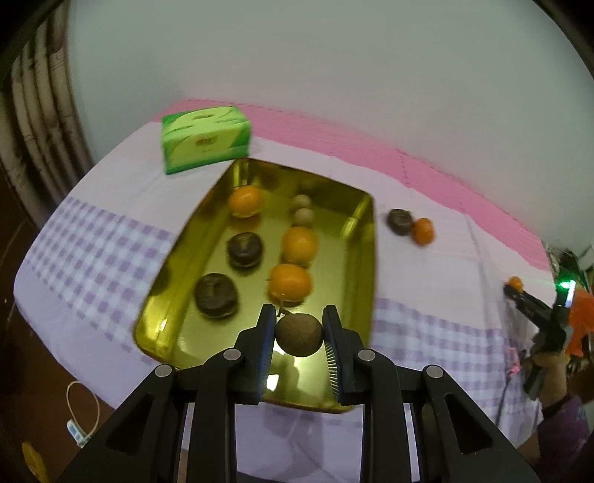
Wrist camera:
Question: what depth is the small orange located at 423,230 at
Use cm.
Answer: 28.0 centimeters or so.

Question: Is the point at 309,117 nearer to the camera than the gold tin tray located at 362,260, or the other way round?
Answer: It's the gold tin tray located at 362,260.

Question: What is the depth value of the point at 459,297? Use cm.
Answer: Depth: 26.3 centimeters.

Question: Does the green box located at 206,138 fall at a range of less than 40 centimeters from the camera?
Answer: yes

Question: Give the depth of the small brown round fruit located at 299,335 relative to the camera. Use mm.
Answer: 103 millimeters, roughly.

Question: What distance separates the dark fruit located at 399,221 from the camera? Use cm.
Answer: 28.8 centimeters or so.

